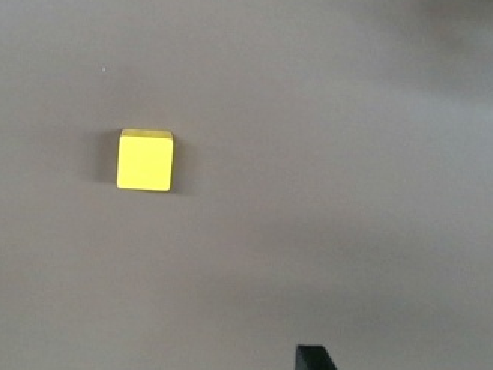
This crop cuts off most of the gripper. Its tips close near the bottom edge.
fingertips → the yellow block near [145, 157] - 377 millimeters
